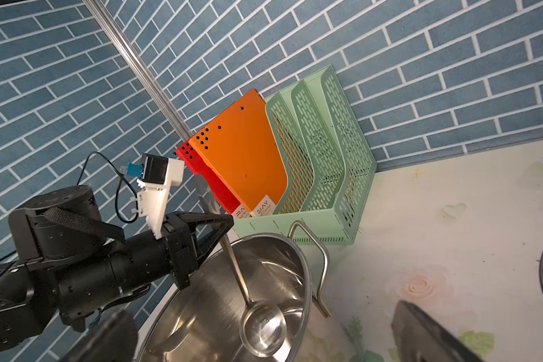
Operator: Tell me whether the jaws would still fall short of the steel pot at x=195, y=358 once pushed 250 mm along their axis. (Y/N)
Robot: N
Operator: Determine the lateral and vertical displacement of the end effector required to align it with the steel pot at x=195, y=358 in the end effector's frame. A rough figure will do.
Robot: left 10 cm, down 35 cm
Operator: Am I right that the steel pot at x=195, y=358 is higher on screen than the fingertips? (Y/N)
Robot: N
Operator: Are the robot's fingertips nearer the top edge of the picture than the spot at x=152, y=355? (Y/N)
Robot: Y
